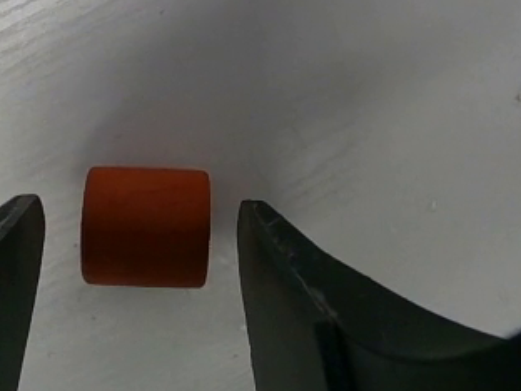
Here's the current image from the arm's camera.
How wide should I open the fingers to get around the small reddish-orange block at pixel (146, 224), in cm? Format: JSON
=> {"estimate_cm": 2.9}
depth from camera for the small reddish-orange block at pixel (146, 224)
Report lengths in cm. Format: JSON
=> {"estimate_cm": 14.8}
